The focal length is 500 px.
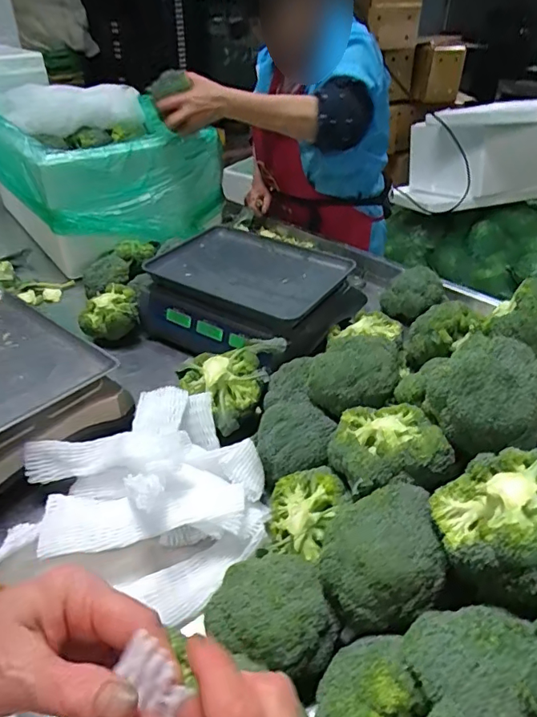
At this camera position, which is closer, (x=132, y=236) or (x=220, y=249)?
(x=220, y=249)

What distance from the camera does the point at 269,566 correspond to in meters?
0.49

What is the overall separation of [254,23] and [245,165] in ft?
4.61

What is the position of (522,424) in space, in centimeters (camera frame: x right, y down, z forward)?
(24.1, 6.3, 47.8)

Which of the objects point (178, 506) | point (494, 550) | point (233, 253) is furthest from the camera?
point (233, 253)

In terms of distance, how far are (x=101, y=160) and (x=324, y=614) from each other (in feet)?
3.11

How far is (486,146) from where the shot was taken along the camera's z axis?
1833 mm

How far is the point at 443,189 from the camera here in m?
2.05

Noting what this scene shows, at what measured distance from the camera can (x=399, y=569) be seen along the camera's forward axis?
16.81 inches

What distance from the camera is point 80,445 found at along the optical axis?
647mm

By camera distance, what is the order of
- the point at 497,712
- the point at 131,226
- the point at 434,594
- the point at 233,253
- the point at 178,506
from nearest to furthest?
1. the point at 497,712
2. the point at 434,594
3. the point at 178,506
4. the point at 233,253
5. the point at 131,226

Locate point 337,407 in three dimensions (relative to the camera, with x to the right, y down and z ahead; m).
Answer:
(0.090, 0.064, 0.664)

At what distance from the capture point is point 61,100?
1.31 meters

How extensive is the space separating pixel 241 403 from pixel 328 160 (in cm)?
68.4

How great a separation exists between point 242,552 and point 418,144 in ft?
6.19

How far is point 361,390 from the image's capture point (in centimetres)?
64.7

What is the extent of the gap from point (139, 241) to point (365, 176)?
57.3 centimetres

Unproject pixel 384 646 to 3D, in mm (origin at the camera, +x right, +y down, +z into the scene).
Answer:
(96, 237, 416)

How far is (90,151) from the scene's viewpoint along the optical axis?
3.308ft

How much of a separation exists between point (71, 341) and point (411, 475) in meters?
0.52

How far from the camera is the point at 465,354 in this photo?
1.753 feet

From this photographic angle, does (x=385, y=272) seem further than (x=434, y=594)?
Yes

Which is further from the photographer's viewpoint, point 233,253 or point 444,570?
point 233,253
